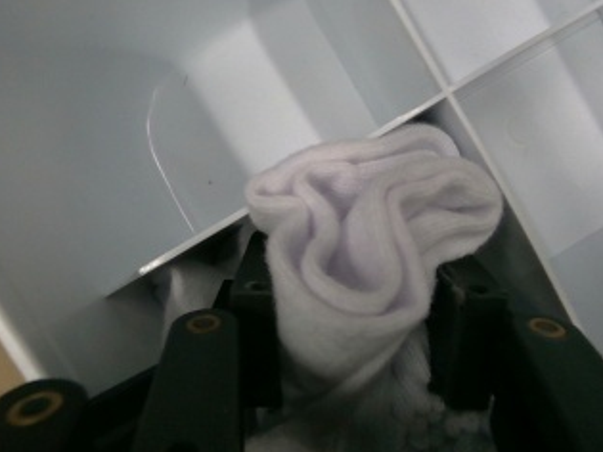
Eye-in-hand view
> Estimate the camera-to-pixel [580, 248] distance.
13.0 cm
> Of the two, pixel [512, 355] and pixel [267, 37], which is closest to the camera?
pixel [512, 355]
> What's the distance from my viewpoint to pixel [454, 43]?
13.1 cm
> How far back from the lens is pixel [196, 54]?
13.1 cm
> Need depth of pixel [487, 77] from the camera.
13.0 cm
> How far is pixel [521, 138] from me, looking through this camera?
13.1 cm
